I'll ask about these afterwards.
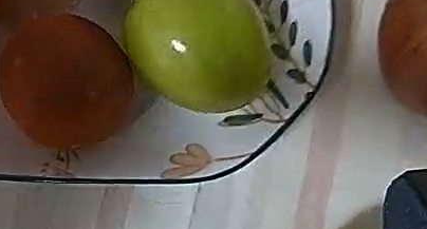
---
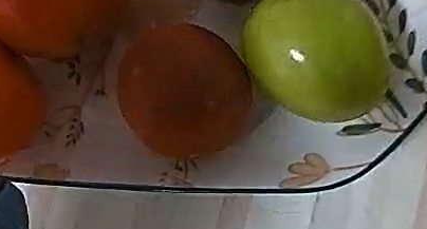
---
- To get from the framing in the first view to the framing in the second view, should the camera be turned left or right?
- Left.
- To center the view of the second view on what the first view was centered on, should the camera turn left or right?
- Right.
